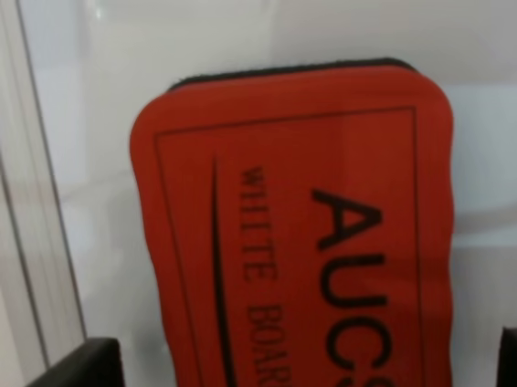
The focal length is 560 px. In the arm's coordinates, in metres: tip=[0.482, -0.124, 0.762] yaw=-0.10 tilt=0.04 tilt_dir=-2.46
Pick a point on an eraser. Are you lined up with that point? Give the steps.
Eraser: pixel (292, 247)
Spot straight below the gripper: (306, 358)
Gap right in the image ≈ -0.003 m
Gap up in the image ≈ 0.029 m
Image right, in the arm's axes = (cos(yaw), sin(yaw)) = (cos(-0.10), sin(-0.10)) = (0.995, -0.100)
Image up, in the arm's axes = (-sin(yaw), cos(yaw)) = (0.100, 0.995)
Move = gap right × image right + gap up × image up = -0.003 × (0.995, -0.100) + 0.029 × (0.100, 0.995) = (0.000, 0.029) m
New position = tip + move = (0.482, -0.124) + (0.000, 0.029) = (0.482, -0.095) m
Length of the move = √(0.000² + 0.029²) = 0.029 m
Lined up (within 0.02 m)? 0.029 ≥ 0.02, so no
